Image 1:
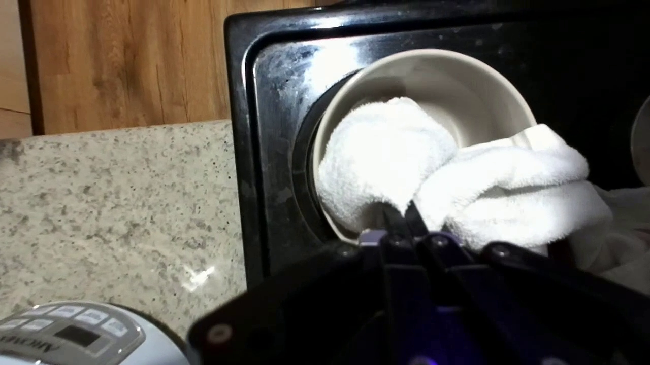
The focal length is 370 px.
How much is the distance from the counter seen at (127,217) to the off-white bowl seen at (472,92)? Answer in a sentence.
It comes to 14 inches.

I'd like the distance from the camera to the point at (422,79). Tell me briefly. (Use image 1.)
Roughly 11 inches.

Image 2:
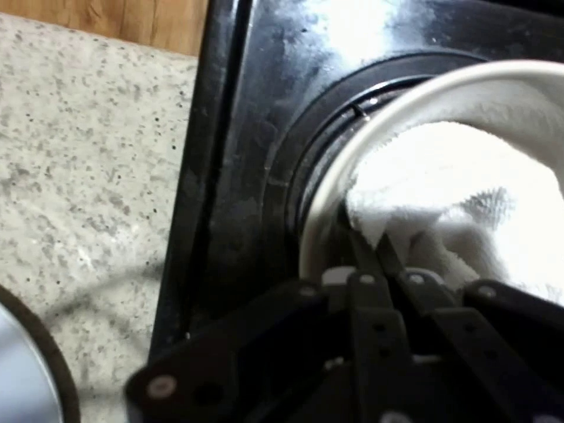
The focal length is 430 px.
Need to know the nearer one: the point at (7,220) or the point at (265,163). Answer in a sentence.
It looks like the point at (265,163) is nearer.

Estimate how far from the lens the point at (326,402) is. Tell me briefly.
About 3 inches from the camera.

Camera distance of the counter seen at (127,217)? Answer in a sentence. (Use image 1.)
I'd estimate 15 inches.

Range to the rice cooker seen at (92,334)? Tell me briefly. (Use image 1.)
Close to 12 inches.

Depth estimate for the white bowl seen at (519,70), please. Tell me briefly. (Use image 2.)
Around 6 inches.

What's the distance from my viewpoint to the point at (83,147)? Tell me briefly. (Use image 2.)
12 inches from the camera.

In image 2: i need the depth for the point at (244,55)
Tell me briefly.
Estimated at 9 inches.

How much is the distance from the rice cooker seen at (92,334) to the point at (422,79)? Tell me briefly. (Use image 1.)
13 inches or so.

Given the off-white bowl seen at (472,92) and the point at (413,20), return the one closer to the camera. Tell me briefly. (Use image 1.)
the off-white bowl seen at (472,92)

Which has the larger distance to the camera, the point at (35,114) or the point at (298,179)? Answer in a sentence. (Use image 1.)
The point at (35,114) is further.

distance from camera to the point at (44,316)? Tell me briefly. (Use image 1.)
Depth: 12 inches.

